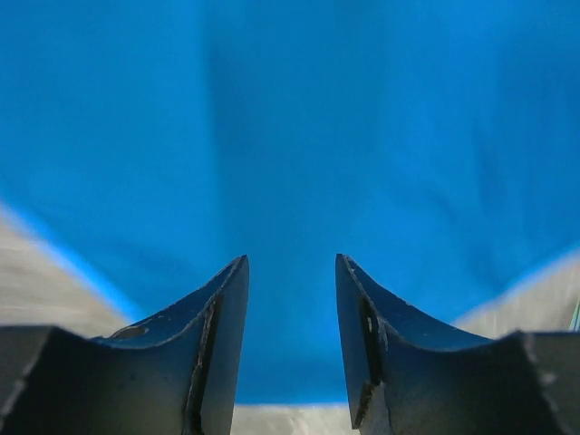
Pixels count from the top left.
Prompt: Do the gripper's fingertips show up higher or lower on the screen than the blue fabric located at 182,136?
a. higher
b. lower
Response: b

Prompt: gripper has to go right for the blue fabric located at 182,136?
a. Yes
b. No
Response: b

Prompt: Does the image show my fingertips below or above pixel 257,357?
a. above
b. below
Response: a

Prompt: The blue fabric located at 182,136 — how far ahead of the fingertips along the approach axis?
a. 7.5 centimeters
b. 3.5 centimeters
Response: a

